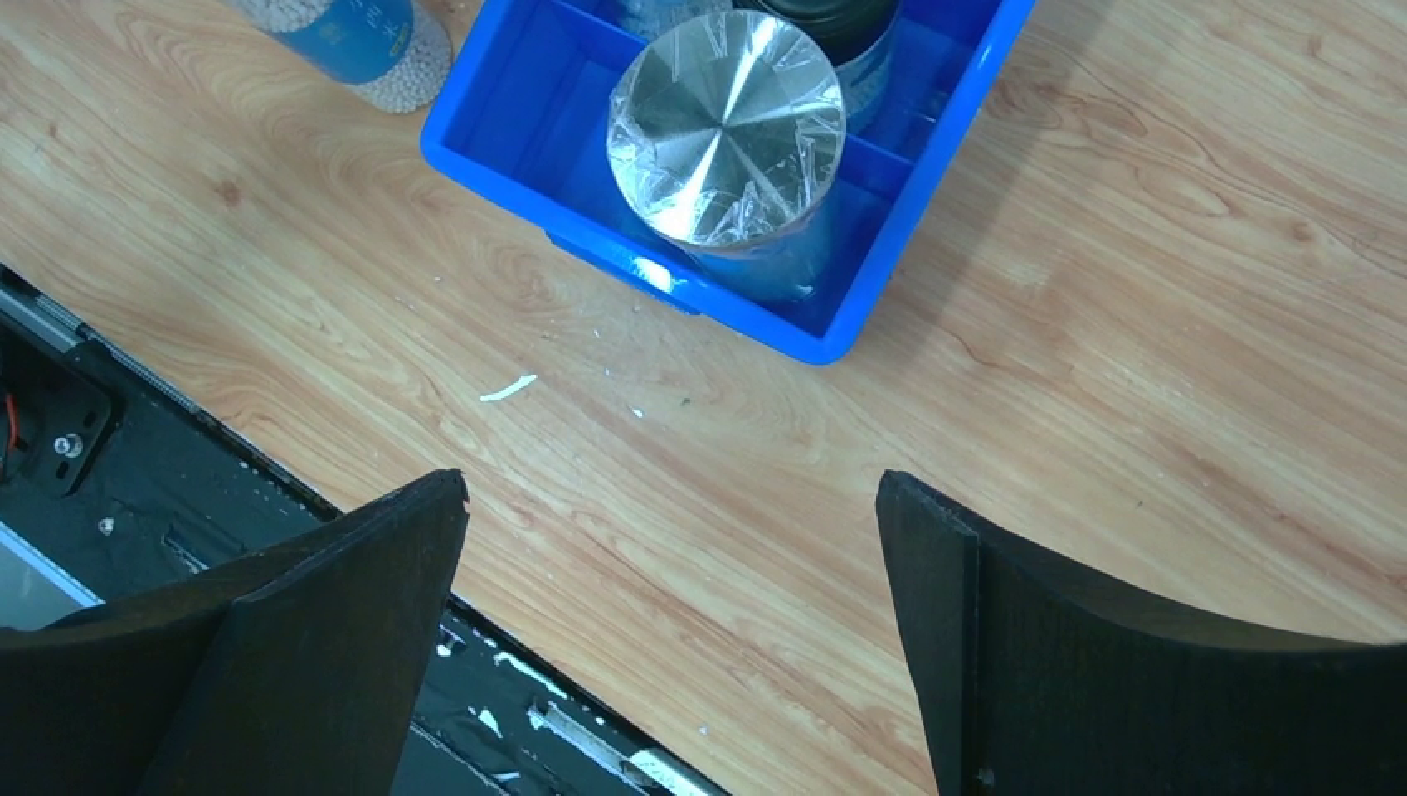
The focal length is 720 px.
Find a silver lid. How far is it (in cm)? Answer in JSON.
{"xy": [725, 125], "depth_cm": 20.0}
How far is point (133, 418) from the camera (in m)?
0.42
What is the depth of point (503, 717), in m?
0.38
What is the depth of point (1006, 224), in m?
0.34
